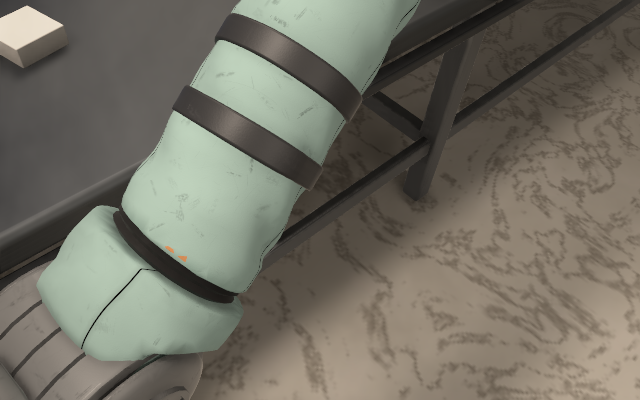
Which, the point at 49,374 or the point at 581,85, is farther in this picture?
the point at 581,85

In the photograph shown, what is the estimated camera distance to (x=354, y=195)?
149.2cm

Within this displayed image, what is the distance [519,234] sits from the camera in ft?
5.93

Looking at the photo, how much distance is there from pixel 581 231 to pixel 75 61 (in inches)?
64.46

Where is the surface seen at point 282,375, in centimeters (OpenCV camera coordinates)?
(-9.9, 46.3, 143.6)

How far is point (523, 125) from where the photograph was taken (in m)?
2.17

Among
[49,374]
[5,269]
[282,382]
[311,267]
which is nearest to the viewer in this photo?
[49,374]

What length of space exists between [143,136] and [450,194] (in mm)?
1340

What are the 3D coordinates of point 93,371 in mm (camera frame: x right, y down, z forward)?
(-106, 80, 255)

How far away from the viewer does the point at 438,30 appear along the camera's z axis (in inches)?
41.96

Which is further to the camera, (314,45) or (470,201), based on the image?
(470,201)

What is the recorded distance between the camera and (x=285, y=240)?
1373mm

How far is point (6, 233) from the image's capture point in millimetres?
639

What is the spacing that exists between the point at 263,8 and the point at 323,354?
1319 mm

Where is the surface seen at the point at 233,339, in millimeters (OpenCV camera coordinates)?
(-237, 381, 1489)

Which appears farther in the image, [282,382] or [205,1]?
[282,382]

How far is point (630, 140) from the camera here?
7.091ft

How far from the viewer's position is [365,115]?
212.7 cm

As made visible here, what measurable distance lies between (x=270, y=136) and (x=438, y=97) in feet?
4.43

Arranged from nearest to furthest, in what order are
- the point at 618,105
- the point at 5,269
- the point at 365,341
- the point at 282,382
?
the point at 5,269, the point at 282,382, the point at 365,341, the point at 618,105

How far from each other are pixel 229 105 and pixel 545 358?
151.5cm

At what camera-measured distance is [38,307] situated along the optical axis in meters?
0.27

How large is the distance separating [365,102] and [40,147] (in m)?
1.23
